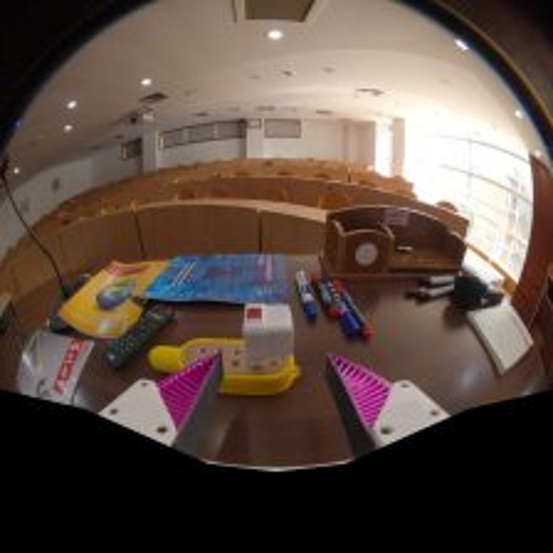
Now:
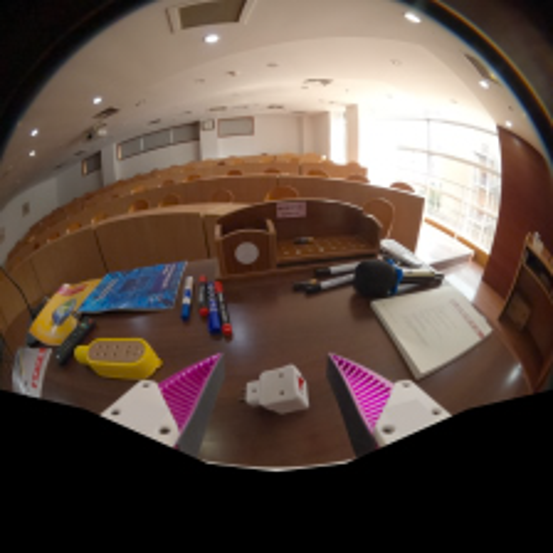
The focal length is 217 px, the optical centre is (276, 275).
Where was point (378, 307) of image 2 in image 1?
[474, 317]
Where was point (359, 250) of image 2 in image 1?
[448, 264]
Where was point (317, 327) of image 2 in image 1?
[437, 332]
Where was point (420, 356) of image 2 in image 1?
[503, 357]
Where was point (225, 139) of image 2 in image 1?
[271, 139]
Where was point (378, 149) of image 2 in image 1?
[422, 165]
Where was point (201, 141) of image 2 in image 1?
[246, 139]
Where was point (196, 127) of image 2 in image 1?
[241, 124]
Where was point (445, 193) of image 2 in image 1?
[481, 216]
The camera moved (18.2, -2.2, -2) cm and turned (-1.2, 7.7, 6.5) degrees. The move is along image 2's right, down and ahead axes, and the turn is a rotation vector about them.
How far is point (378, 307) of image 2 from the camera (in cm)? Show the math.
Same point in image 1: (474, 317)
Lens distortion: too large to triangulate
Depth by eye ≈ 36.5 cm
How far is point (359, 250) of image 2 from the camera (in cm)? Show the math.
Same point in image 1: (448, 264)
Lens distortion: too large to triangulate
Depth by eye ≈ 51.7 cm
